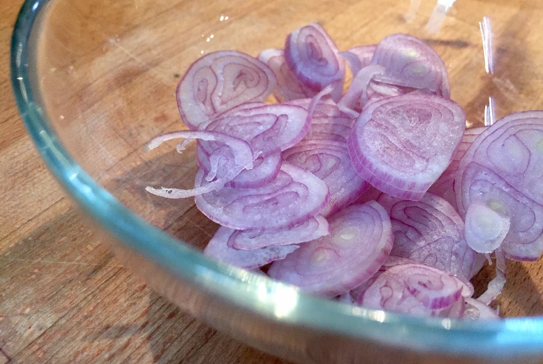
Question: Which of pixel 146,131 or pixel 280,257 is the shorter distance from the camera? Answer in JSON.
Answer: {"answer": "pixel 280,257"}

Question: Which of the purple onion slice at 265,201 or pixel 105,85 is the shorter distance from the camera? Answer in JSON.
Answer: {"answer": "purple onion slice at 265,201"}

Question: So how far away from us is the onion slice with green core at 340,253 in this picture (millimetres)? Answer in JSON.
Answer: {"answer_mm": 158}

Question: How far apart are the onion slice with green core at 340,253 and the purple onion slice at 265,201 in real space, point to point (millimetres)? Answer in JSON.
Answer: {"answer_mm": 23}

Question: camera to pixel 542,180 distance pls
(in millimetres) Answer in JSON.
Answer: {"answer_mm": 172}

Question: how far pixel 105,85 from pixel 280,257
(in millimetres) Answer in JSON.
Answer: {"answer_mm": 80}

